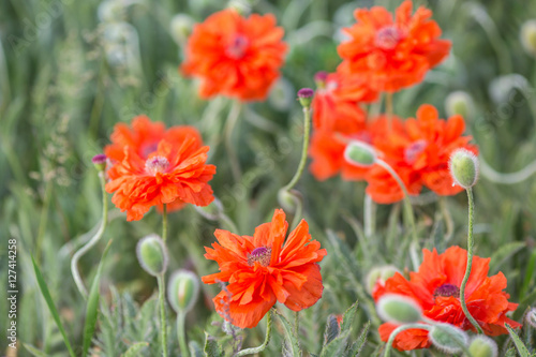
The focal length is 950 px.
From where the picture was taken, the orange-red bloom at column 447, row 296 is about 51 cm away.
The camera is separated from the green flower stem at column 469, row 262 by 46 cm.
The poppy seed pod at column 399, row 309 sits 43 cm from the camera.
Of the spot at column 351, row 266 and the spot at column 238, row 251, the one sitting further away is the spot at column 351, row 266.
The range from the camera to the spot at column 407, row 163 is 60 cm.
